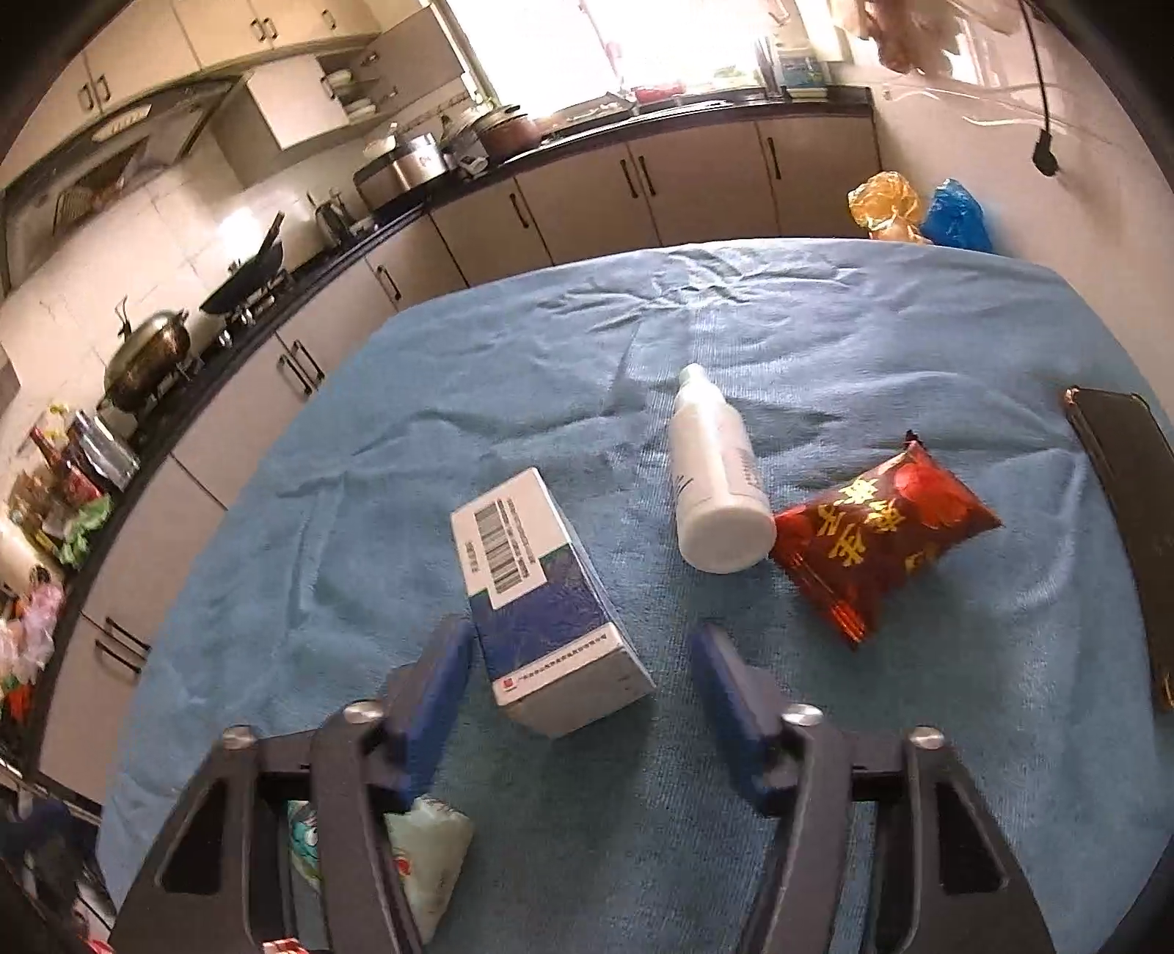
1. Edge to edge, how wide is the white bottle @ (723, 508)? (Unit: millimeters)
About 28 millimeters.
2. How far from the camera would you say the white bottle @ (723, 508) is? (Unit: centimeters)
I'd say 12.7 centimeters.
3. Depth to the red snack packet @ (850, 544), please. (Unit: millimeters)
Somewhere near 109 millimeters.
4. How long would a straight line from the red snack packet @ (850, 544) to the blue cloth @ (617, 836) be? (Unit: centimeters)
Just about 10.5 centimeters.
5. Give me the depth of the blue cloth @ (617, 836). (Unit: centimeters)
Somewhere near 10.3 centimeters.
